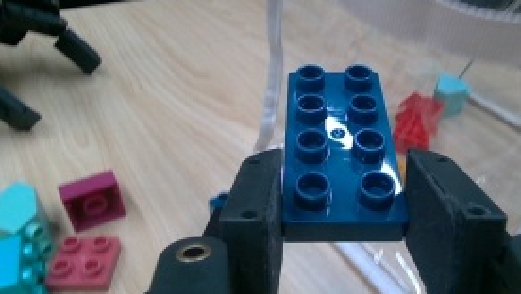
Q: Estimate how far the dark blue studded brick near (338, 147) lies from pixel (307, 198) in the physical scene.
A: 3.4 centimetres
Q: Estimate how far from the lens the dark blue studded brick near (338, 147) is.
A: 12.2 centimetres
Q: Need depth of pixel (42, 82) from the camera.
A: 40.7 centimetres
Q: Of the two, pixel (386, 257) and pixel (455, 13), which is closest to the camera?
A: pixel (455, 13)
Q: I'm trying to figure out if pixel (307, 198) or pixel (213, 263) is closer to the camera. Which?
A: pixel (213, 263)
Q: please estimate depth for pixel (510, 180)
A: 31.6 centimetres
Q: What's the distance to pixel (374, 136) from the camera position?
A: 11.9 centimetres
